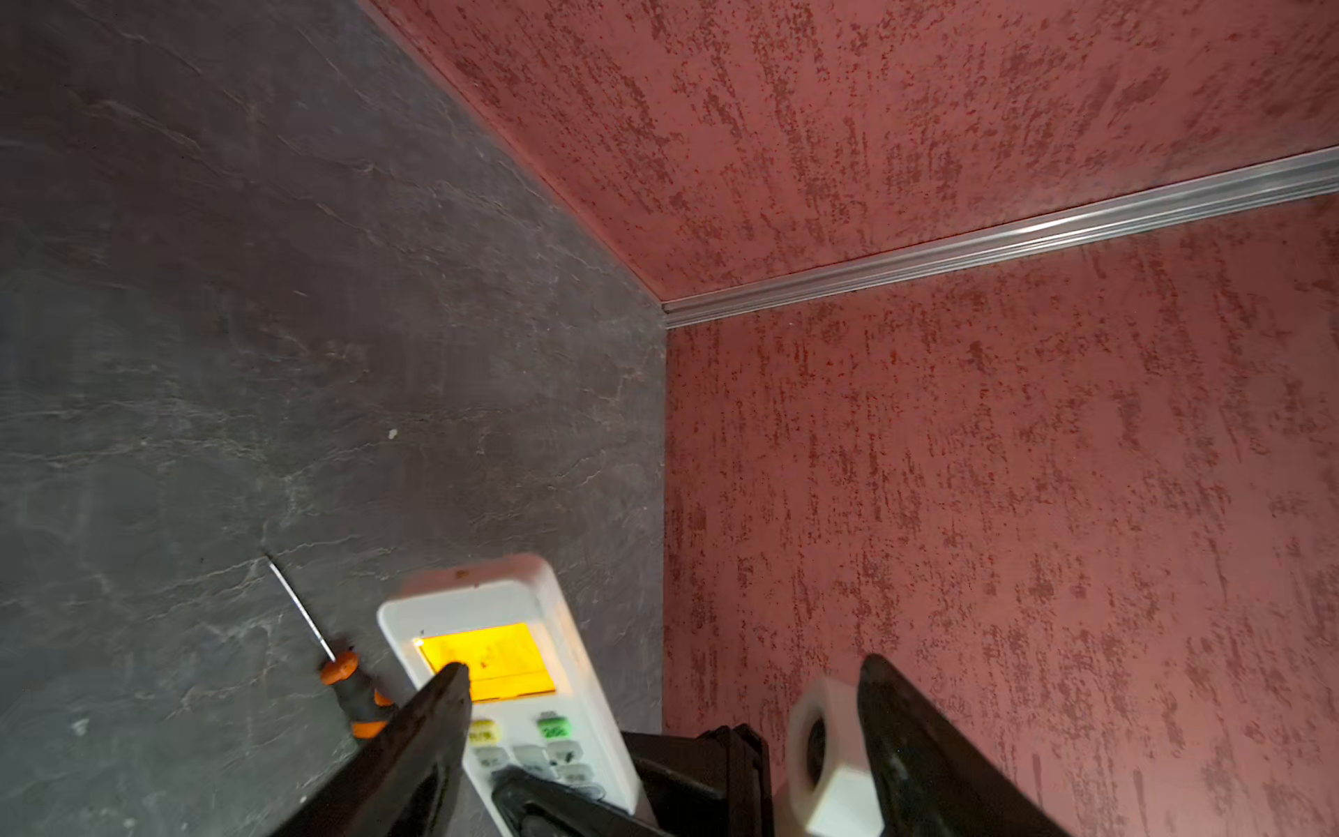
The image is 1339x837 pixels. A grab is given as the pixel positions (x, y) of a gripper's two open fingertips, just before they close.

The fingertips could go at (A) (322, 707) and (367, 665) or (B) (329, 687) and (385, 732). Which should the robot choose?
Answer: A

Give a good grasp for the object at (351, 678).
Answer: [[317, 722], [375, 661]]

